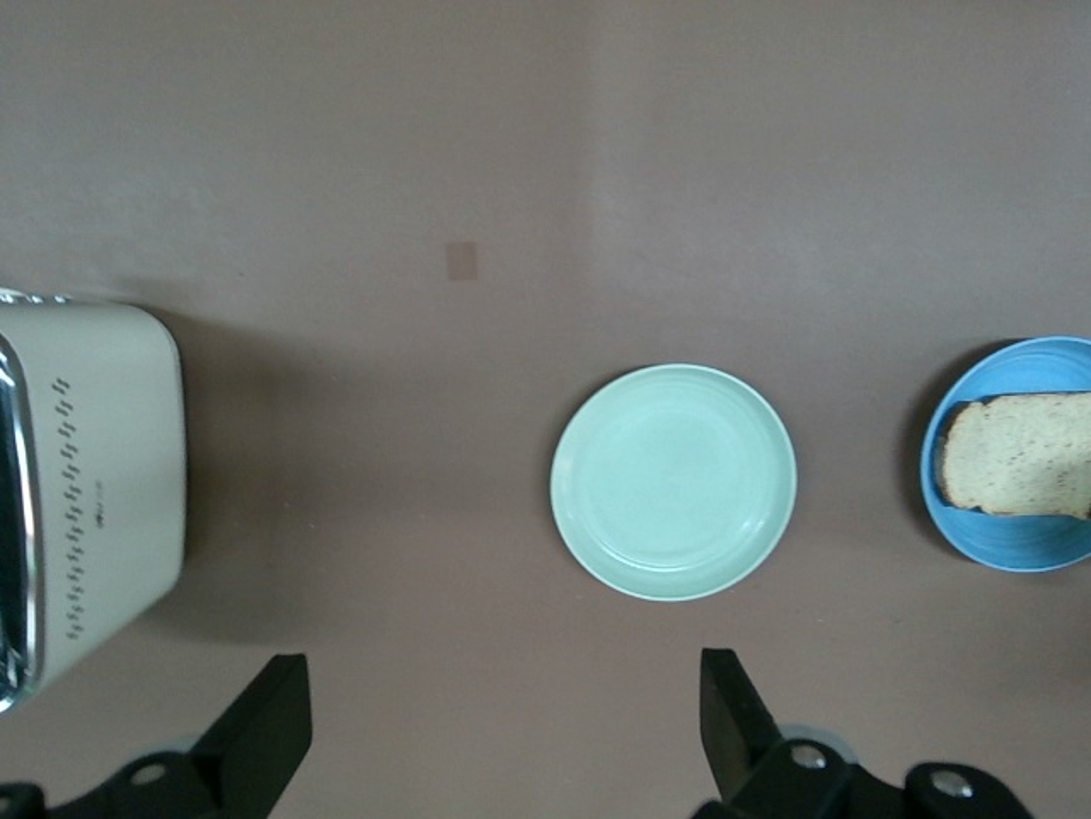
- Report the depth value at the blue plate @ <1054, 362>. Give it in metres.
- About 0.536 m from the camera.
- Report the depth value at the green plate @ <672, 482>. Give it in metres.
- About 0.550 m from the camera.
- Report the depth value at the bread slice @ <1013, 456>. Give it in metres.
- About 0.540 m from the camera.
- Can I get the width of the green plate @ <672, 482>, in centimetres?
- I'd put it at 19.8 cm.
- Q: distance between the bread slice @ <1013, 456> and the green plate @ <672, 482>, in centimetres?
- Somewhere around 28.2 cm.
